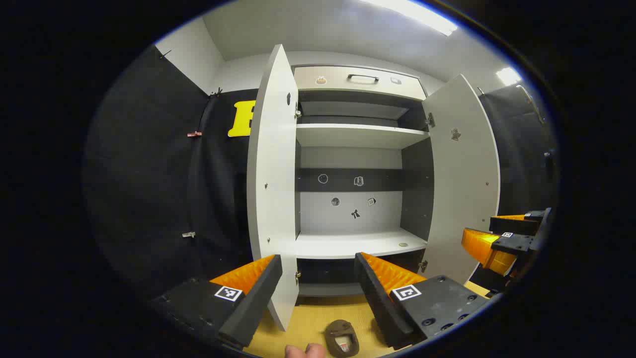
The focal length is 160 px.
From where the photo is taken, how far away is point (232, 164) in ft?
2.950

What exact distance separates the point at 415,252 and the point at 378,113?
0.710 metres

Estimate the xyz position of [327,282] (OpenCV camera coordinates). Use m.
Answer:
(0.042, 0.481, 0.532)

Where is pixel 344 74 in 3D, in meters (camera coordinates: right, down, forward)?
(0.106, -0.469, 0.484)

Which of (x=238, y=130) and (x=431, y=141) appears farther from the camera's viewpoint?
(x=238, y=130)

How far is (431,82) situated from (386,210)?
5.269ft

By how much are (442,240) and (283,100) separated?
24.11 inches

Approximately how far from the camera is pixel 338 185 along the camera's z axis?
2.282 feet

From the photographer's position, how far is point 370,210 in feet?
2.263

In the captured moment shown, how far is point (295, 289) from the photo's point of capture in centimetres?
39.7

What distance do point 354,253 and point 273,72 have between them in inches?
21.83

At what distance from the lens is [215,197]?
2.781 feet

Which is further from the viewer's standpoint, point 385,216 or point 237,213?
point 237,213

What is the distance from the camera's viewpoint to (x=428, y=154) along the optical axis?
1.545ft

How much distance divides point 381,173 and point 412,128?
28.0 centimetres

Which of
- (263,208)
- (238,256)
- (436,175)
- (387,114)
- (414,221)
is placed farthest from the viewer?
(238,256)

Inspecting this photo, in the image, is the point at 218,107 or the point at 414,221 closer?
the point at 414,221

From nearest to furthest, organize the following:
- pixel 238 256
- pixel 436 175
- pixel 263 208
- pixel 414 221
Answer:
pixel 263 208, pixel 436 175, pixel 414 221, pixel 238 256

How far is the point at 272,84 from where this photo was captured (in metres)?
0.216

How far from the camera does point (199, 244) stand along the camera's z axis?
2.393 feet

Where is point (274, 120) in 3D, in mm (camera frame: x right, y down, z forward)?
(-77, -121, 255)

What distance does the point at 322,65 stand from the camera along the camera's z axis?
0.504 metres

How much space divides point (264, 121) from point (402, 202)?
708 millimetres
